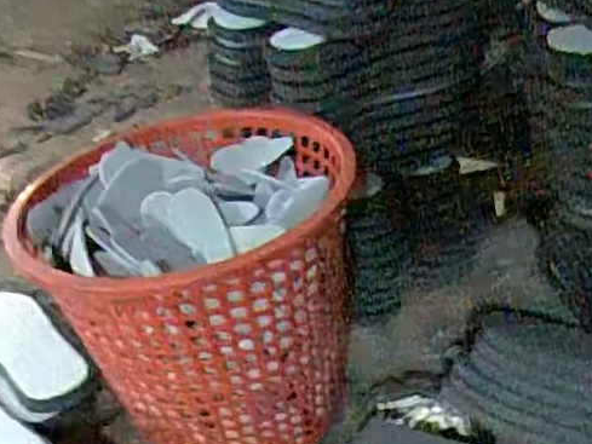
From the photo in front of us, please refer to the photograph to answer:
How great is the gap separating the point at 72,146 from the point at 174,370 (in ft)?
2.603

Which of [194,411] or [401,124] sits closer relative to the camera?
[194,411]

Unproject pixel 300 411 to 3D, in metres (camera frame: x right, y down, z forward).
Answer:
(0.004, 0.151, 0.622)

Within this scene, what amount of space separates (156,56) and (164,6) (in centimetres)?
18.3

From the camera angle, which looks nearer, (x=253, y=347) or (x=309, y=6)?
(x=253, y=347)

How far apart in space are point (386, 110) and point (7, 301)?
0.433 meters

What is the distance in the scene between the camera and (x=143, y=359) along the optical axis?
561 millimetres

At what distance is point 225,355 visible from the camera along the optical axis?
1.810ft

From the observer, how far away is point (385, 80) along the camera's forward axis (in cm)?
71.8

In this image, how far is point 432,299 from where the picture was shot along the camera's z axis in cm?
68.2

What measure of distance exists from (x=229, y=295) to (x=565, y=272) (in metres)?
0.306

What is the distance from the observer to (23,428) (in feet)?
2.245

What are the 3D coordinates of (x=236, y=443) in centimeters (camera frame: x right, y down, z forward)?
(-4.6, 17.4, 61.8)

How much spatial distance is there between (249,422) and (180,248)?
0.154m

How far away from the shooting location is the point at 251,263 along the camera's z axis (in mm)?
511

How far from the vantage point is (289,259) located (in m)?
0.536

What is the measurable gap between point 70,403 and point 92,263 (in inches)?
9.73

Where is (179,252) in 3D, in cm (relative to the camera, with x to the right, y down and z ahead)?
(-8.0, 2.1, 55.0)

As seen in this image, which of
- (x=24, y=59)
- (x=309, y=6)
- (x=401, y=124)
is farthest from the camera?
(x=24, y=59)

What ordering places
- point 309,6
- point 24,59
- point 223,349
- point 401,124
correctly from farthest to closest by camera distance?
point 24,59 > point 401,124 > point 309,6 > point 223,349

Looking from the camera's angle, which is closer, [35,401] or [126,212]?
[126,212]

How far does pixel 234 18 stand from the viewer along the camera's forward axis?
72.6cm

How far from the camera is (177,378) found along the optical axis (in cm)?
56.8
